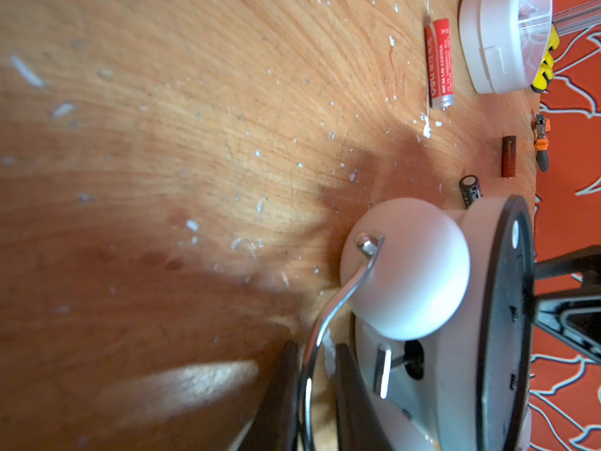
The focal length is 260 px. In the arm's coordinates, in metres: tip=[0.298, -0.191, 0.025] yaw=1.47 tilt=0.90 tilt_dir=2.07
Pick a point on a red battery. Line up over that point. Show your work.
Red battery: pixel (437, 30)
Spot straight below the gripper: (302, 347)
Gap right in the image: about 0.100 m
Gap up in the image: about 0.151 m
Image right, in the arm's axes = (cos(yaw), sin(yaw)) = (cos(1.47), sin(1.47)) = (0.101, 0.995)
Image up, in the arm's axes = (-sin(yaw), cos(yaw)) = (-0.995, 0.101)
Move = gap right * image right + gap up * image up = 0.100 * (0.101, 0.995) + 0.151 * (-0.995, 0.101) = (-0.140, 0.115) m
Target = tip + move = (0.298, -0.191) + (-0.140, 0.115) = (0.158, -0.076) m
Length of the move = sqrt((-0.140)^2 + 0.115^2) = 0.181 m
Lined up already (within 0.02 m)? 0.181 >= 0.02, so no
